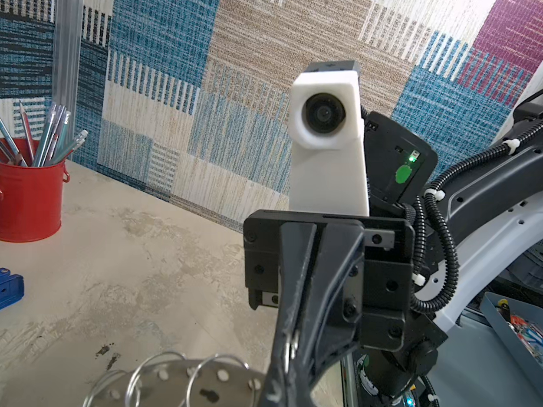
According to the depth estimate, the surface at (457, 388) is 49 centimetres from the camera.
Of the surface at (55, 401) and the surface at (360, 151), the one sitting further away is the surface at (55, 401).
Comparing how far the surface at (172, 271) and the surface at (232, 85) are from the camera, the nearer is the surface at (172, 271).
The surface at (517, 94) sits 55 centimetres from the camera.
